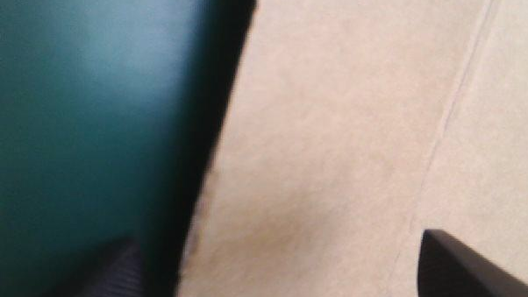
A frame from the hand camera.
Input: how do i move the hand so it points straight at the box near <351, 137>, left/right and up/down
Output: 22 mm to the right and 27 mm up, roughly.
